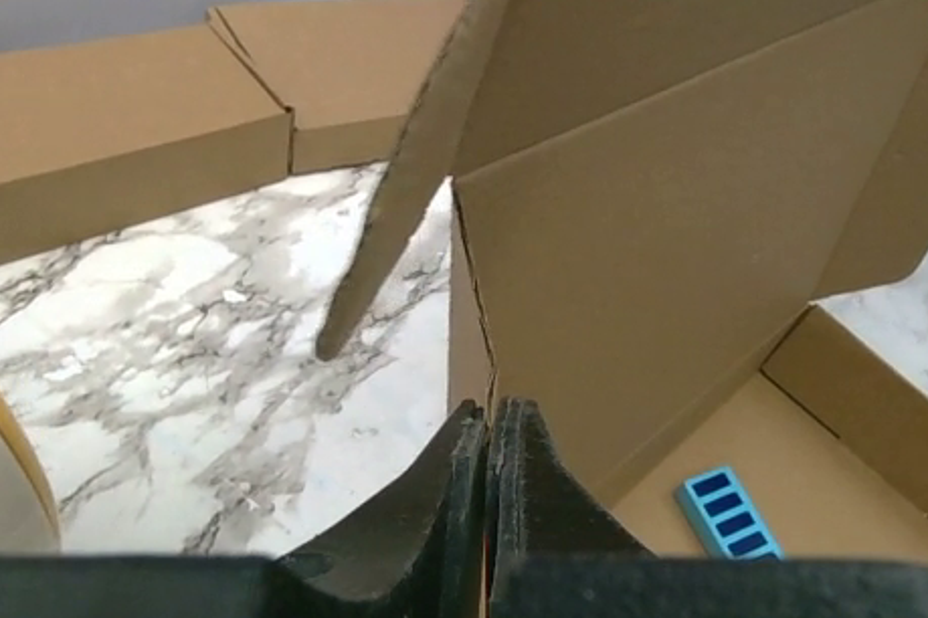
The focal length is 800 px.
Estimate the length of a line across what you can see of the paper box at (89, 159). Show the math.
Actual span ~ 10.3 cm
Endpoints: (57, 48), (111, 230)
Apparent span = sqrt((111 - 57)**2 + (230 - 48)**2) = 190 px
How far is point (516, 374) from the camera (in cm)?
22.2
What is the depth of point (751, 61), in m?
0.21
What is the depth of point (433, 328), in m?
0.44
